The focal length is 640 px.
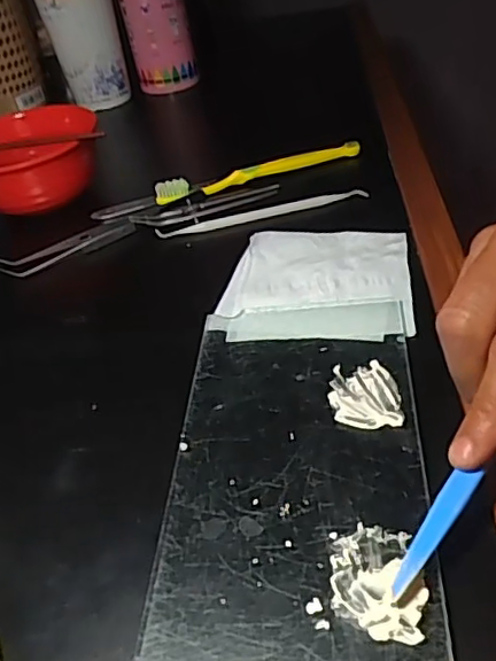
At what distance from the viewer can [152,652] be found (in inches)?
8.45

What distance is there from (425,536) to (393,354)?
10.6 cm

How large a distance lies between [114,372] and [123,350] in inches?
0.57

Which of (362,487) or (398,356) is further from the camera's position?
(398,356)

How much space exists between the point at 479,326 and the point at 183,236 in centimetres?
24.5

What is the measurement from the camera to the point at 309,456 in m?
0.264

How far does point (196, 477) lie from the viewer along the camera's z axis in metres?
0.264

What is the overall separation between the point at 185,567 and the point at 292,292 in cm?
16.7

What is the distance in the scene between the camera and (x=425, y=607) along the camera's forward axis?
0.207m

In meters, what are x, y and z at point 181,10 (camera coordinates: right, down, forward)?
(-0.064, -0.311, 0.622)

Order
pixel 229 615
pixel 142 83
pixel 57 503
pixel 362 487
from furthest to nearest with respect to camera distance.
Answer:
1. pixel 142 83
2. pixel 57 503
3. pixel 362 487
4. pixel 229 615

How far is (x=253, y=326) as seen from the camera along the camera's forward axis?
13.15 inches

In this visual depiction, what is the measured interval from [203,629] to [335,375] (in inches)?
4.87

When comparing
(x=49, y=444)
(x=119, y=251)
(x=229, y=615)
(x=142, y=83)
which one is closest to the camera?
(x=229, y=615)

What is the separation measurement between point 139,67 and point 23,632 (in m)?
0.556

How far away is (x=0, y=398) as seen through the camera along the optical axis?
0.337m

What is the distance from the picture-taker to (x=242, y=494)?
0.254 metres

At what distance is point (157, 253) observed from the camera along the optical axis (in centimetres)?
42.1

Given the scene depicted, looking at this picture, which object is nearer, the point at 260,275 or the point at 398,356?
the point at 398,356

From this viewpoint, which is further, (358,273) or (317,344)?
(358,273)

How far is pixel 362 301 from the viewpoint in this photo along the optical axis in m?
0.335

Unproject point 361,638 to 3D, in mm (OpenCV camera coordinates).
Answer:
(36, 98, 204)

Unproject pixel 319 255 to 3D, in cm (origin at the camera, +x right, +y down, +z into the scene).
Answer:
(4.2, -4.4, 37.3)
